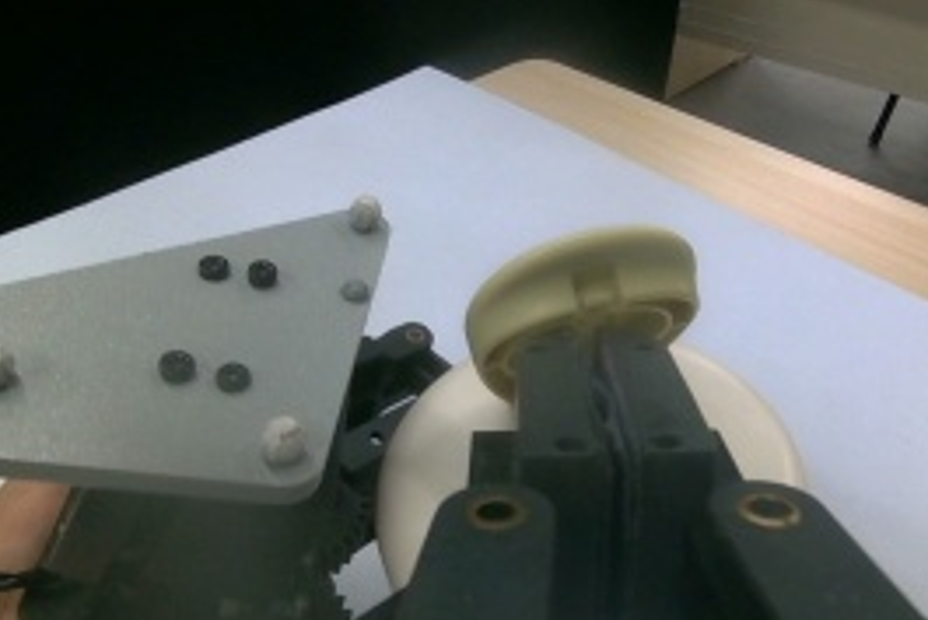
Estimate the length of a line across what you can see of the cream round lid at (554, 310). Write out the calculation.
True size: about 3.4 cm
Edges: (466, 342), (694, 262)
Apparent size = sqrt((694 - 466)^2 + (342 - 262)^2) = 242 px
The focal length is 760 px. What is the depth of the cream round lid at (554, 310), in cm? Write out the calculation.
Distance = focal length * true size / apparent size = 760 * 3.4 / 242 = 10.7 cm
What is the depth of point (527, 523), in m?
0.068
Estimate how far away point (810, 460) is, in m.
0.271
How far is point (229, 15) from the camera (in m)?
0.754
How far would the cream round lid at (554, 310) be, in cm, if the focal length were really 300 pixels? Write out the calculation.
Distance = focal length * true size / apparent size = 300 * 3.4 / 242 = 4.2 cm
